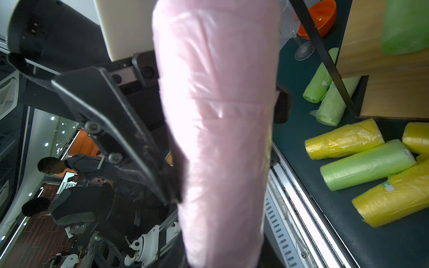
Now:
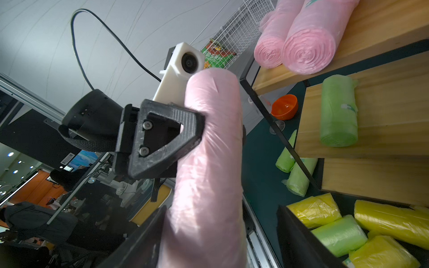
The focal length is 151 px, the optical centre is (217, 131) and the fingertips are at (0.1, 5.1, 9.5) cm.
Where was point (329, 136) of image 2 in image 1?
[399, 37]
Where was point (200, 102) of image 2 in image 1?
out of view
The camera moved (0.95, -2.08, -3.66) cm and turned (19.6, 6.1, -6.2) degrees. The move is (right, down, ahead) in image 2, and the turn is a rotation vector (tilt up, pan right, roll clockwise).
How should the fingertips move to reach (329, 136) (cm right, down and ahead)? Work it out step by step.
In image 1: (399, 37)
Lens distortion: small
Without the rotation = (399, 37) rotated by (-19.6, -6.1, 6.2) degrees = (353, 118)
Shift in x = 353 - 329 = 24 px
Pixels from centre = 353 - 217 = 136 px
Depth = (focal length · move right - pixels from centre · move ahead) / shift = (151 · 0.95 - 136 · (-3.66)) / 24 = (143.45 - (-497.76)) / 24 = 641.21 / 24 = 26.7 cm
Right of the camera = (x - centre x) · depth / focal length = (329 - 217) · 26.7 / 151 = 19.8 cm
Down from the camera = (y - centre y) · depth / focal length = (136 - 131) · 26.7 / 151 = 0.9 cm
From the fingertips = (right, down, depth) - fingertips = (19.8, 0.9, 26.7) - (0.1, 5.1, 9.5) = (19.7, -4.2, 17.2) cm
Between the fingers? no
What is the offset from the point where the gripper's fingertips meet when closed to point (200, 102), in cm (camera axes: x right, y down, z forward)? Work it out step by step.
In image 1: out of view, so can't triangulate
Depth by eye ≈ 10.7 cm
Right of the camera ≈ -1.3 cm
Down from the camera ≈ -1.9 cm
From the fingertips = (right, down, depth) - fingertips = (-1.3, -1.9, 10.7) - (0.1, 5.1, 9.5) = (-1.4, -7.0, 1.2) cm
Between the fingers? no
